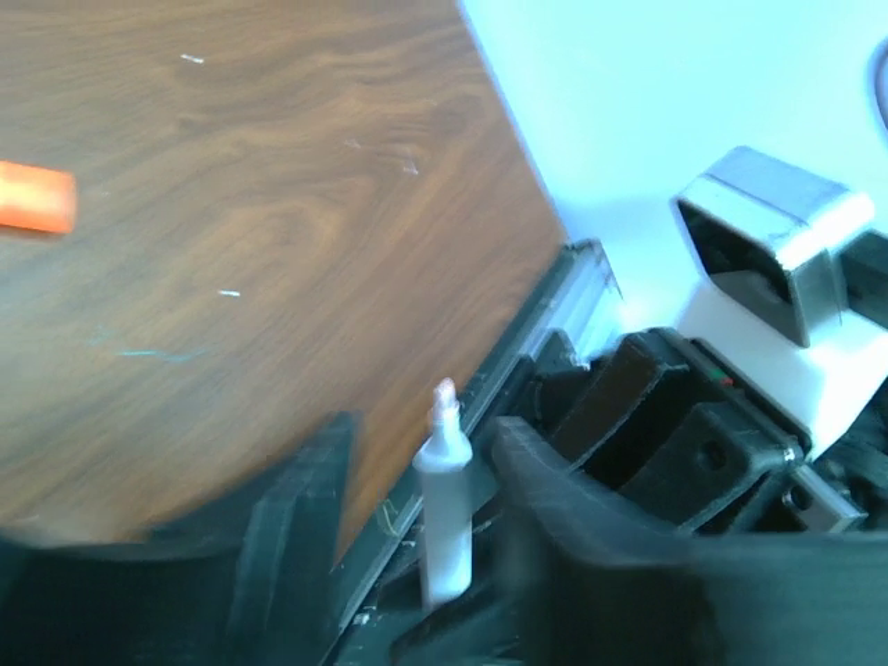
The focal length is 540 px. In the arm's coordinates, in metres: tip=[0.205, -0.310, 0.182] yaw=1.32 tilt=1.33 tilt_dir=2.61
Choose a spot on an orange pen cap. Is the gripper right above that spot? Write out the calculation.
Orange pen cap: pixel (35, 194)
Going straight down, the gripper lands at: (161, 474)
Offset right in the image ≈ -0.079 m
Offset up in the image ≈ 0.104 m
Image right, in the arm's axes = (cos(yaw), sin(yaw)) = (cos(1.32), sin(1.32)) = (0.248, 0.969)
Image up, in the arm's axes = (-sin(yaw), cos(yaw)) = (-0.969, 0.248)
Move = offset right × image right + offset up × image up = -0.079 × (0.248, 0.969) + 0.104 × (-0.969, 0.248) = (-0.120, -0.051) m
New position = tip + move = (0.205, -0.310) + (-0.120, -0.051) = (0.085, -0.361) m
Distance to move = √((-0.120)² + (-0.051)²) = 0.130 m
Lined up (within 0.02 m)? 0.130 ≥ 0.02, so no
